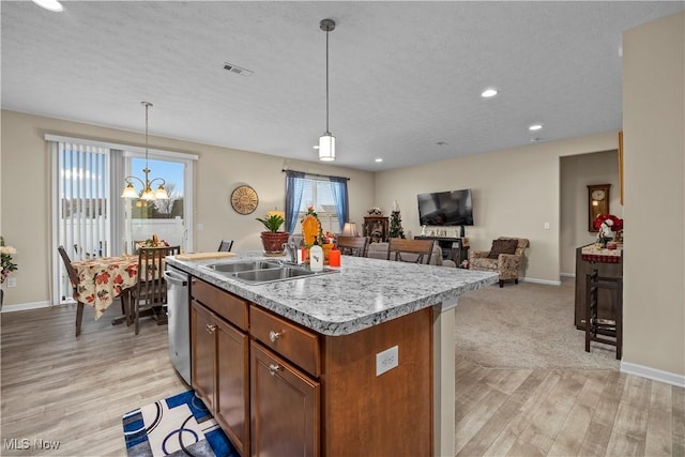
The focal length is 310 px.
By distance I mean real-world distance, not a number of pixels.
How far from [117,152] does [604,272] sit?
6.48 metres

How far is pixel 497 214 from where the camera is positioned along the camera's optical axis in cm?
640

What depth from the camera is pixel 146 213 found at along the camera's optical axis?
198 inches

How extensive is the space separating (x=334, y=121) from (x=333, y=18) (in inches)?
85.5

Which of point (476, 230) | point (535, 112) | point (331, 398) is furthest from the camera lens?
point (476, 230)

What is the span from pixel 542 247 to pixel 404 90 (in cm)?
431

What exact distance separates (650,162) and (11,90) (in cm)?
597

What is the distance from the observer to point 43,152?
4.16 meters

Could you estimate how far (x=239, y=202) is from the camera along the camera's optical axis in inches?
237

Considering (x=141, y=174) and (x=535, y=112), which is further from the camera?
(x=141, y=174)

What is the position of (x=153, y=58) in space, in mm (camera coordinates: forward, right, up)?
(2676, -1631, 1469)

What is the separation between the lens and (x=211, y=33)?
235 centimetres

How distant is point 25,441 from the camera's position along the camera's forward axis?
1684 mm

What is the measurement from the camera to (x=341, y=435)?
1.02 metres

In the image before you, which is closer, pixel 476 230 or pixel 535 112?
pixel 535 112

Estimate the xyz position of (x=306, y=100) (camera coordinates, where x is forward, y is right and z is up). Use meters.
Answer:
(3.60, -0.42, 1.49)

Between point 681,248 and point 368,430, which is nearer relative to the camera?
point 368,430

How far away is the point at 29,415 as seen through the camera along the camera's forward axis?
190 centimetres

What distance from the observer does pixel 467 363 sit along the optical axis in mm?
2566

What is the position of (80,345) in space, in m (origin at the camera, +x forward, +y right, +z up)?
(2.94, -2.48, -1.11)

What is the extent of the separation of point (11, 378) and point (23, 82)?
9.25 feet

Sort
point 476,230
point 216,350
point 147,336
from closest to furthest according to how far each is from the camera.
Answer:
1. point 216,350
2. point 147,336
3. point 476,230

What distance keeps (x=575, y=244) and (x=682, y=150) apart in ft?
16.2
